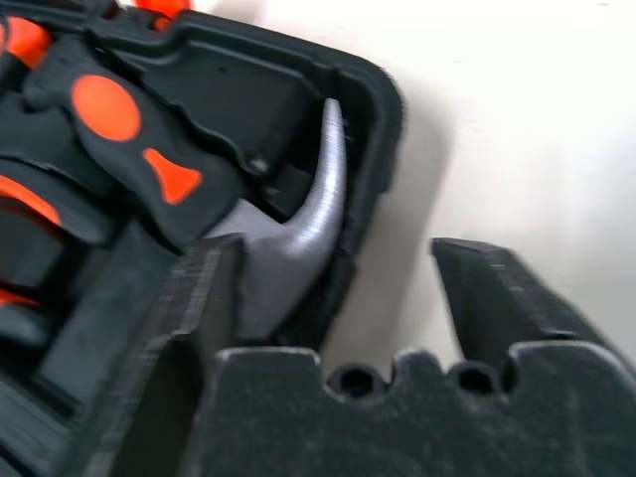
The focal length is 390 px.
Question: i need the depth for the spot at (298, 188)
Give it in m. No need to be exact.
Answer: 0.13m.

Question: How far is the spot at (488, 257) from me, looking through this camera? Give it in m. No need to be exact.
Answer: 0.08m.

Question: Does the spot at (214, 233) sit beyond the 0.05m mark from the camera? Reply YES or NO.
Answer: YES.

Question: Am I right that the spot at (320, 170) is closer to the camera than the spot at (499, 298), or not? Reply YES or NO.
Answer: NO.

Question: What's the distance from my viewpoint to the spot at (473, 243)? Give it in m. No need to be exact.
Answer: 0.10m.

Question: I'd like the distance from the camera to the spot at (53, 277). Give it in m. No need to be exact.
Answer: 0.13m.

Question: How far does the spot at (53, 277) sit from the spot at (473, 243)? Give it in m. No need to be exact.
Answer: 0.13m.

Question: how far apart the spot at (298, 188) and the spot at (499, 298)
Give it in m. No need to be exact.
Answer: 0.07m.

